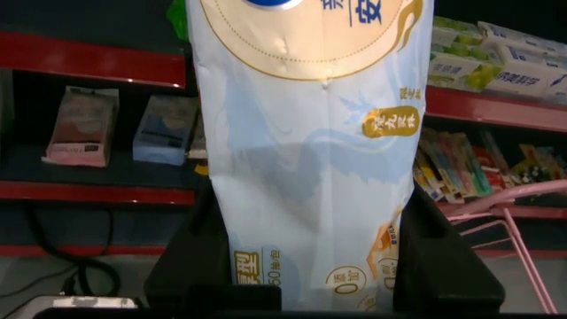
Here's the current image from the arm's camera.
Operator: Which has more distance from the camera: pixel 132,194 or pixel 552,252?
Robot: pixel 552,252
Operator: How far does pixel 39,144 lie from the point of view of this shot? Answer in m. Digits only.
Robot: 0.673
Operator: Which one is more distant from the lens: pixel 481,110 or pixel 163,238?
Robot: pixel 163,238
Operator: Guess how far pixel 36,284 is from the lens. Answer in m. Digits only.
Robot: 0.959
Operator: Estimate how far pixel 481,110 lies from pixel 163,238 in the physical scene. Answer in m. Digits only.
Robot: 0.962
Operator: Could you estimate how far pixel 102,261 is from the camera? Answer in m. Digits only.
Robot: 1.008
